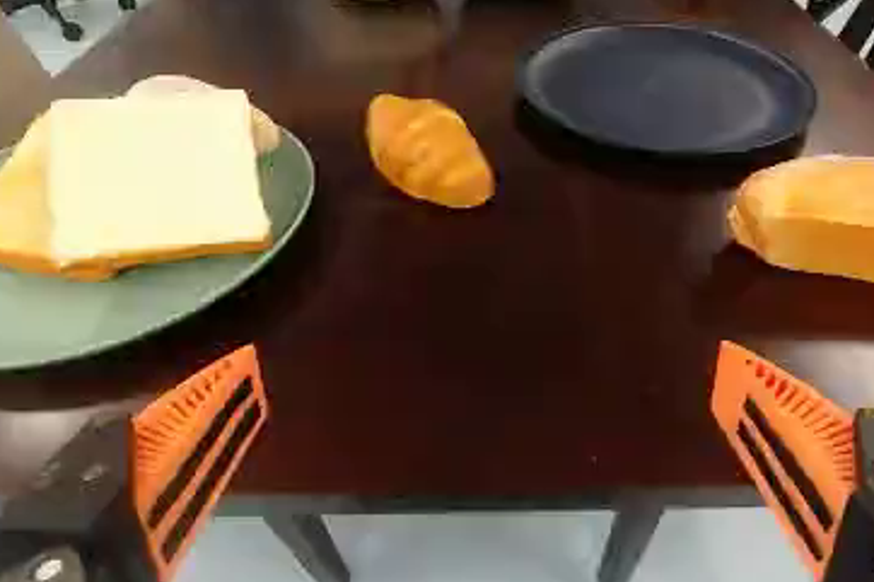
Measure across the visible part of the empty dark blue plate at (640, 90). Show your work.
Real span ≈ 24.9 cm
Endpoints: (517, 77), (815, 109)
Apparent span = sqrt((815 - 517)^2 + (109 - 77)^2) = 300 px
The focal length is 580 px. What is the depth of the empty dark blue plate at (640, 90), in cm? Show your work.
Depth = focal length * real span / apparent span = 580 * 24.9 / 300 = 48.1 cm
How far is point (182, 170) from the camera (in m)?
0.334
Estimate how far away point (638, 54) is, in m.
0.574
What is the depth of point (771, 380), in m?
0.152
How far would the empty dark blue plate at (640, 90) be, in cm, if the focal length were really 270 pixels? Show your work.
Depth = focal length * real span / apparent span = 270 * 24.9 / 300 = 22.4 cm
